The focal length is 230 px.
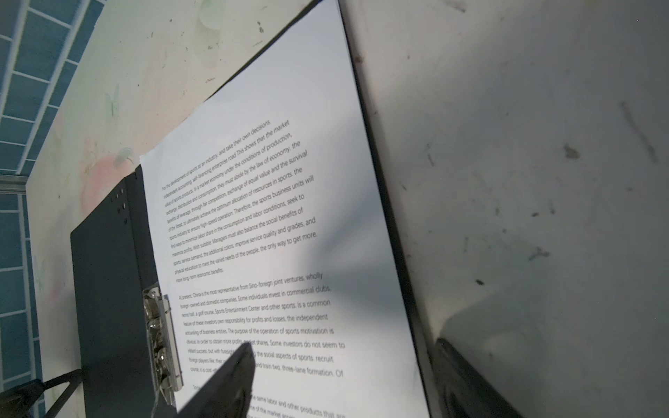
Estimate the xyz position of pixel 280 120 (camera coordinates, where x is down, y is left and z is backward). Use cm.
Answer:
(-5.2, 3.4, -13.4)

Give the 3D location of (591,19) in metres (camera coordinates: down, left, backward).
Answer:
(-0.057, -0.076, -0.071)

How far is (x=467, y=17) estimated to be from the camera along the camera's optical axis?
0.088 metres

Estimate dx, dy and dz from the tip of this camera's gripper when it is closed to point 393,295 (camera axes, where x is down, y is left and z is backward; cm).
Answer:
(-1.9, -2.4, -0.8)

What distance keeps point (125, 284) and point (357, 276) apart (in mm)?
262

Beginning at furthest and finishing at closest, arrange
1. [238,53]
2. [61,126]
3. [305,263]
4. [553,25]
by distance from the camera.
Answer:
[61,126], [238,53], [305,263], [553,25]

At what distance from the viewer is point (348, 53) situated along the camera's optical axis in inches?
4.45

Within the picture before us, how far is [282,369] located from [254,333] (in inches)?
1.06

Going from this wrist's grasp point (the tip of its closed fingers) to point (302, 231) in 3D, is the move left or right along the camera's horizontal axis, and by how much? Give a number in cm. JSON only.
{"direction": "left", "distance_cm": 1.9}

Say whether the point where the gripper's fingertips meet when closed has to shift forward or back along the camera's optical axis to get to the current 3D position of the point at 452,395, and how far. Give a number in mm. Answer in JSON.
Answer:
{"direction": "back", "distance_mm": 18}

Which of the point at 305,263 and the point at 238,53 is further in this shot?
the point at 238,53

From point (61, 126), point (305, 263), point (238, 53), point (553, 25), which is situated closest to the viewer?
point (553, 25)

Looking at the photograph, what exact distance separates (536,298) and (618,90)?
63mm

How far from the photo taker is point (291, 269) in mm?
129

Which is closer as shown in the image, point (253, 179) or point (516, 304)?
point (516, 304)

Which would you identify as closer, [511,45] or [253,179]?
[511,45]

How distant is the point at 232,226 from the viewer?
0.505 ft

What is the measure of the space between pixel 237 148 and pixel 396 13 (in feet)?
0.368

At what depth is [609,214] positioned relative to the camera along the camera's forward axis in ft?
0.229

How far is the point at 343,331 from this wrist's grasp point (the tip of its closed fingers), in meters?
0.018

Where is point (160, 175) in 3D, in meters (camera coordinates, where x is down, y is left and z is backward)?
(-0.034, 0.155, -0.202)

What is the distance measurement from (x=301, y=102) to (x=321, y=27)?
0.036 m

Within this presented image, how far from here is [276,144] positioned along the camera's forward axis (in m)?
0.135

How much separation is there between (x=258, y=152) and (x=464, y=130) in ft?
0.364

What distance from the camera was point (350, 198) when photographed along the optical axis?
0.370ft

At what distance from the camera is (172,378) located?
194mm

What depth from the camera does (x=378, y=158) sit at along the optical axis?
106 mm
